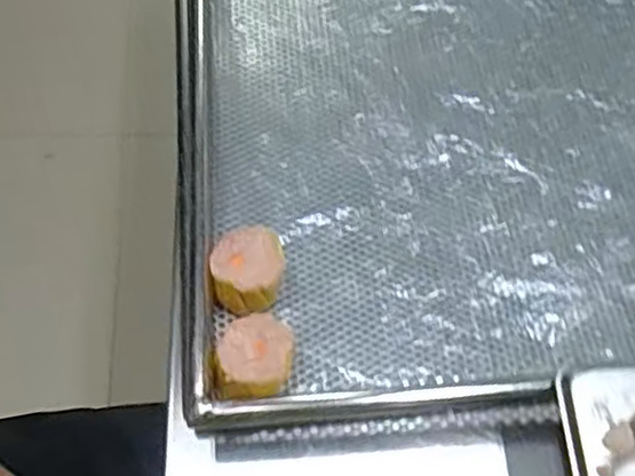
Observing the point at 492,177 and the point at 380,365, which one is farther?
the point at 492,177

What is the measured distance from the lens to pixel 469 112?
1.559 ft

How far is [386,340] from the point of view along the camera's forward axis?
0.395 meters

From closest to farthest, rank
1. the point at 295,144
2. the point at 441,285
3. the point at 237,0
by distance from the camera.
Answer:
the point at 441,285 → the point at 295,144 → the point at 237,0

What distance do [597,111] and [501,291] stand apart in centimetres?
15.3

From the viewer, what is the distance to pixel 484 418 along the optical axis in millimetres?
412

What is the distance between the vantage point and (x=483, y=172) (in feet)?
1.482

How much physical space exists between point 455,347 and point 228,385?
12.1 cm

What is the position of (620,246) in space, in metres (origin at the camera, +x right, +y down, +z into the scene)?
(0.171, 0.005, 0.428)

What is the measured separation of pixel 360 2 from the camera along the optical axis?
20.59 inches

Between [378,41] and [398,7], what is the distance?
3.7 centimetres

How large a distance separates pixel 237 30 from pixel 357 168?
0.129 meters

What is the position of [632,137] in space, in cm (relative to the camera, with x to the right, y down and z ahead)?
(19.6, -6.2, 47.4)

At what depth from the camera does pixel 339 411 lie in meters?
0.357

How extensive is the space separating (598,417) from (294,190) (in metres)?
0.203

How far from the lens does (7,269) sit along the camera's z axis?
1.684 m

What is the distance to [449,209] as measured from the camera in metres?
0.440

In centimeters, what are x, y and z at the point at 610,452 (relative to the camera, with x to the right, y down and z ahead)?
(12.9, 9.4, 33.2)

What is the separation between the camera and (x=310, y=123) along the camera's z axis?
46.8cm

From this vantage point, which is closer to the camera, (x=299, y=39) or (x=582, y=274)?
(x=582, y=274)

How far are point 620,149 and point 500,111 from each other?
0.251 feet

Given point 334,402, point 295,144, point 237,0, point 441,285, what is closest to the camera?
point 334,402

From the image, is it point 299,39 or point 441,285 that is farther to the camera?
point 299,39
